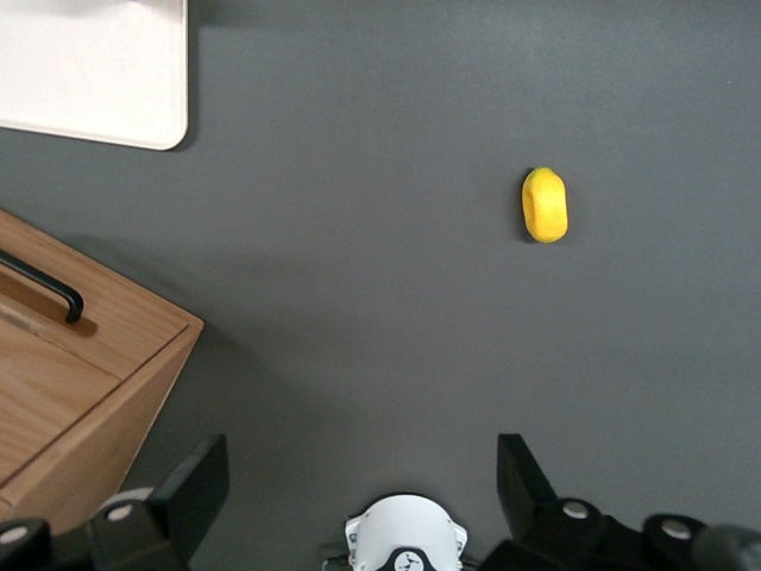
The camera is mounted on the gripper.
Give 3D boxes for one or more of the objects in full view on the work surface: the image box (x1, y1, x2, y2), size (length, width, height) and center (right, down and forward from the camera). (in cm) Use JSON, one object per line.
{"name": "yellow block", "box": [522, 167, 568, 243], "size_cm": [7.9, 4.1, 5.2], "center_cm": [18.0, -9.2, 51.3]}

